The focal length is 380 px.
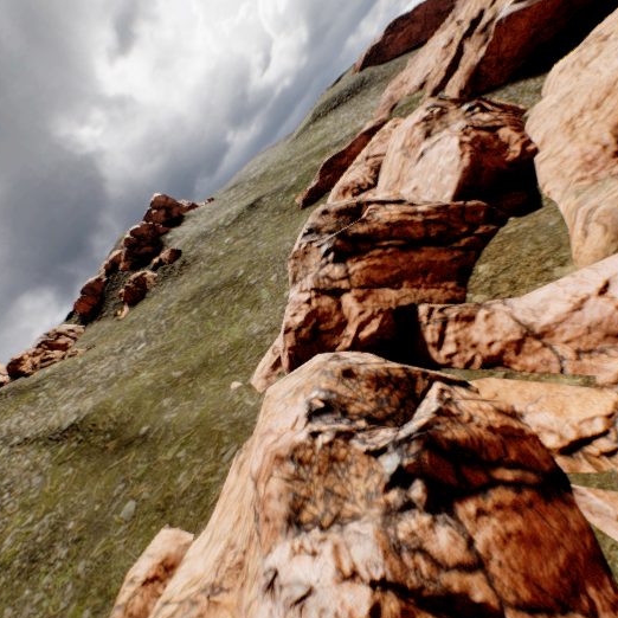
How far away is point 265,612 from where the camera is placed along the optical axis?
36.7 ft

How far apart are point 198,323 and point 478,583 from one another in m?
36.5

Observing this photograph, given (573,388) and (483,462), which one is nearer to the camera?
(483,462)

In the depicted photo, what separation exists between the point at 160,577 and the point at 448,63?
194ft

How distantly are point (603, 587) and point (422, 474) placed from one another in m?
5.46

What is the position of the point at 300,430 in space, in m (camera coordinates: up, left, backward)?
(-4.38, 0.35, -13.77)

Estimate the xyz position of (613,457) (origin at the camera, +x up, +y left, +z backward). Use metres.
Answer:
(-4.94, -10.12, -13.11)

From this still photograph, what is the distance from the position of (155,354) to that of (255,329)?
14288mm

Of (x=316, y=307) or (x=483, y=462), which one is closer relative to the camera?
(x=483, y=462)

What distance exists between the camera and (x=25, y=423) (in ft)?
132

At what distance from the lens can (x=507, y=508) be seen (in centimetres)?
1131

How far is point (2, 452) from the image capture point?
37.3 m

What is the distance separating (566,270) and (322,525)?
1706 cm

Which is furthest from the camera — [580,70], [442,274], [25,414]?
[25,414]

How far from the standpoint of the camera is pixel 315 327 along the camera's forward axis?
22802 millimetres

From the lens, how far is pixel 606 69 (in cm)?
2594

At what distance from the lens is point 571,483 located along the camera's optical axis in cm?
1333

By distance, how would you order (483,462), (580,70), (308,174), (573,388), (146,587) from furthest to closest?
(308,174) > (580,70) > (146,587) > (573,388) > (483,462)

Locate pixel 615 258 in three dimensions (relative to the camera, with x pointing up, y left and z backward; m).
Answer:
(2.11, -12.70, -16.27)

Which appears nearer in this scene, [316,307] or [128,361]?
[316,307]

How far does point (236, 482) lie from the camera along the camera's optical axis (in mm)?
19199

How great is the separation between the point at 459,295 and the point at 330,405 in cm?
1202

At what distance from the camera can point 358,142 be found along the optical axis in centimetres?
5051
